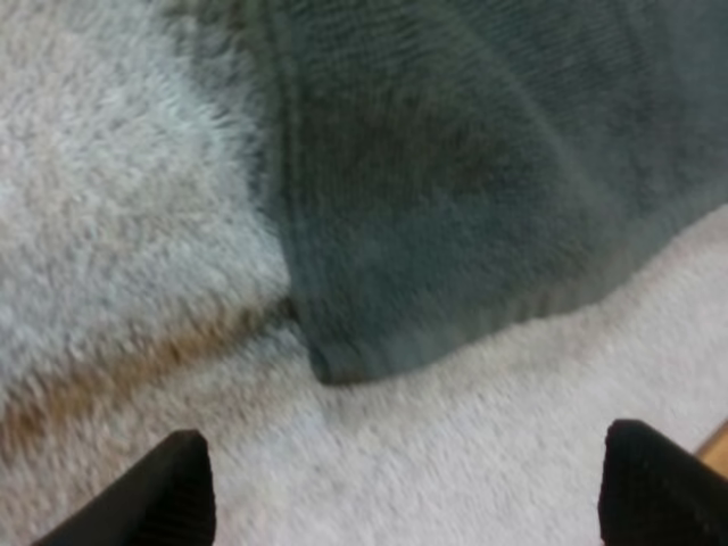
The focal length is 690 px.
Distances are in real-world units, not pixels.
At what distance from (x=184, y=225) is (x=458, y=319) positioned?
0.244ft

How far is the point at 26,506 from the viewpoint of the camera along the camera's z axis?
0.127 m

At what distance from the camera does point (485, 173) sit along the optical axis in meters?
0.172

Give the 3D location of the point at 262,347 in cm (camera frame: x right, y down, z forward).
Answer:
(-2.6, 1.4, 15.4)

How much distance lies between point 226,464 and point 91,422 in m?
0.032

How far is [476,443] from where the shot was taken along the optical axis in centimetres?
20.8

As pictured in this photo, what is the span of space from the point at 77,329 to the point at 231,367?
0.034 meters

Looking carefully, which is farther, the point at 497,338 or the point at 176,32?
the point at 497,338

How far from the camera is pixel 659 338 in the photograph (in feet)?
0.878

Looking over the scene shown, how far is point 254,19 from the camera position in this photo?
0.139m

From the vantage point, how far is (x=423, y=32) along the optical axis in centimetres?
15.3

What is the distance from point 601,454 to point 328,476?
0.412ft

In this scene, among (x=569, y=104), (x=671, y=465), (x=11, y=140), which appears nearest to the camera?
(x=671, y=465)

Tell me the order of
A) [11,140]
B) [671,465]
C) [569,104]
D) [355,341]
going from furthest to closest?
[569,104] → [355,341] → [11,140] → [671,465]

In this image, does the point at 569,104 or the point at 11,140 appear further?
the point at 569,104

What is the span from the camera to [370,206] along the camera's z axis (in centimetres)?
15.6

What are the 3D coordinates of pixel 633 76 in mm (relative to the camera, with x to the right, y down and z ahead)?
(77, -63, 211)

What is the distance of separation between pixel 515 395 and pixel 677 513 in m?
0.137

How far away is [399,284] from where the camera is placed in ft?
0.540

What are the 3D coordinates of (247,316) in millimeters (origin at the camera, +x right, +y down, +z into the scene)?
(-29, 7, 151)

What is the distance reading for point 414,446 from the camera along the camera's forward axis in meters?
0.191

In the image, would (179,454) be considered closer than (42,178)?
Yes

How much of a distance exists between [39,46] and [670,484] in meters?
0.117
